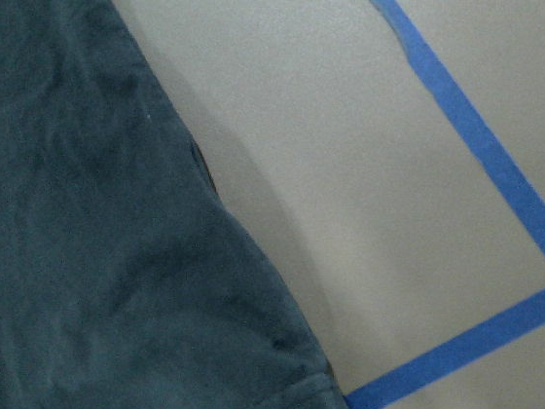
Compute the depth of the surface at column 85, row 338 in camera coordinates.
Roughly 0.203 metres
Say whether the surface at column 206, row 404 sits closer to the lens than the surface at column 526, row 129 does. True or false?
False
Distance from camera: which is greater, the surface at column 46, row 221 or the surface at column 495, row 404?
The surface at column 46, row 221
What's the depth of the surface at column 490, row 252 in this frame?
Roughly 0.160 metres
